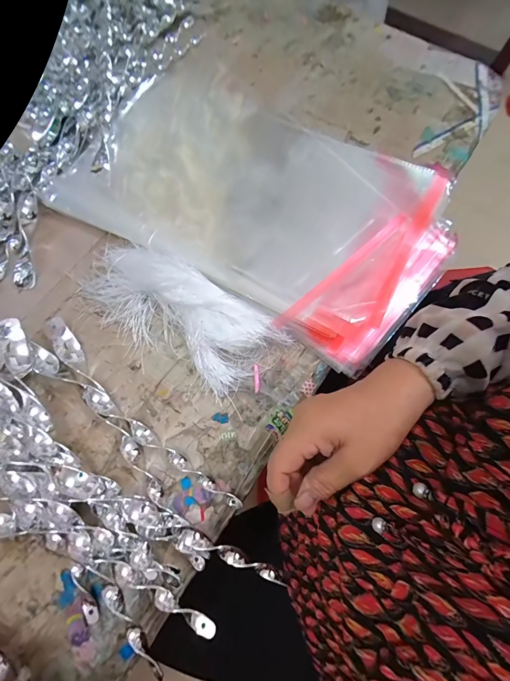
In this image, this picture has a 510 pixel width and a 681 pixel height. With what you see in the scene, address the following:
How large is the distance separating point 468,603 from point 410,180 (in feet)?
1.316

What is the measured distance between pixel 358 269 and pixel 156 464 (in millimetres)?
303

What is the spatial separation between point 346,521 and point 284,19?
2.404 feet

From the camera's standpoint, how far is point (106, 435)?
0.330 metres

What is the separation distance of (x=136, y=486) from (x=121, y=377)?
0.368ft

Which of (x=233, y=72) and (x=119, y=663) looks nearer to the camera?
(x=119, y=663)

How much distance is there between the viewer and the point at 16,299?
14.87 inches

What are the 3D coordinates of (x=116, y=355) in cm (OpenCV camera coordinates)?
(-15.5, 1.7, 35.4)

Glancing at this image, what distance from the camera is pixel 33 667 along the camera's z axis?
26.9 centimetres

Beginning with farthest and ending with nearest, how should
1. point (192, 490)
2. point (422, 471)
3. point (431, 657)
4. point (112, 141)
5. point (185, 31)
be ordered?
1. point (185, 31)
2. point (112, 141)
3. point (192, 490)
4. point (422, 471)
5. point (431, 657)

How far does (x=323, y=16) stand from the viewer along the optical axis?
0.531 m

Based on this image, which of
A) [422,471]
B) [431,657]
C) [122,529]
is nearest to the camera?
[431,657]

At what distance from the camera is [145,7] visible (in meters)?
0.505

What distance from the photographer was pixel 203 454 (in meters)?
0.321

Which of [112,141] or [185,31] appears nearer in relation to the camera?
[112,141]

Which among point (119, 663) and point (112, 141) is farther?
point (112, 141)

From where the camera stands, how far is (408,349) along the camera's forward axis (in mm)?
254

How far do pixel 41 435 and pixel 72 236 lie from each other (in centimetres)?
24.7

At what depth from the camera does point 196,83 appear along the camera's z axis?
48.3cm

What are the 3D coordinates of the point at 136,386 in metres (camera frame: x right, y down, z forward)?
(-0.127, 0.049, 0.343)

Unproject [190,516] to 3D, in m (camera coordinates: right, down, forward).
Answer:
(-0.062, 0.168, 0.305)

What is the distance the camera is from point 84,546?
26.7 cm

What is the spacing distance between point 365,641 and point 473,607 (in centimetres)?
8.5
